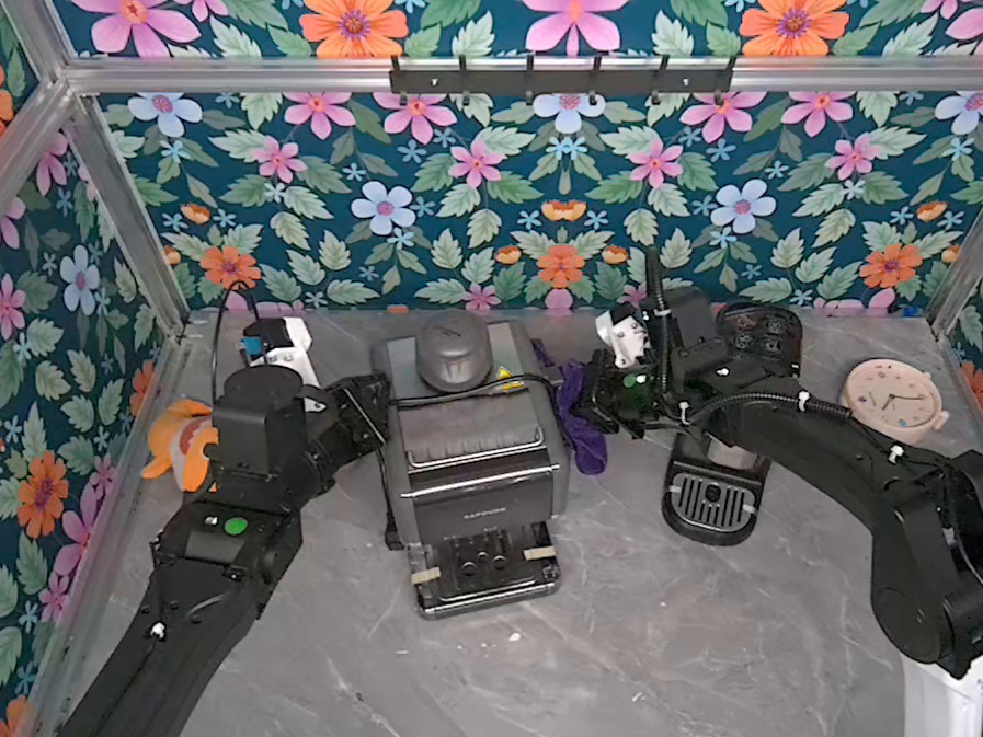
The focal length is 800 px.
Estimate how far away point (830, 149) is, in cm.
105.1
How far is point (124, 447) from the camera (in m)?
1.14
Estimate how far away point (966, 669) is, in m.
0.56
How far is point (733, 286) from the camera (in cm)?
123.0
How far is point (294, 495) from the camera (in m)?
0.63
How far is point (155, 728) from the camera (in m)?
0.46
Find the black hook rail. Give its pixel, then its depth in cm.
(533, 82), 93.3 cm
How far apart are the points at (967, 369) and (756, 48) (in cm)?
60.7
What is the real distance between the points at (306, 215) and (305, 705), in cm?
64.3
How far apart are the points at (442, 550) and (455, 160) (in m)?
0.51
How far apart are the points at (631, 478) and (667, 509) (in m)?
0.07
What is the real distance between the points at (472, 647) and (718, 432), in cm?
39.0
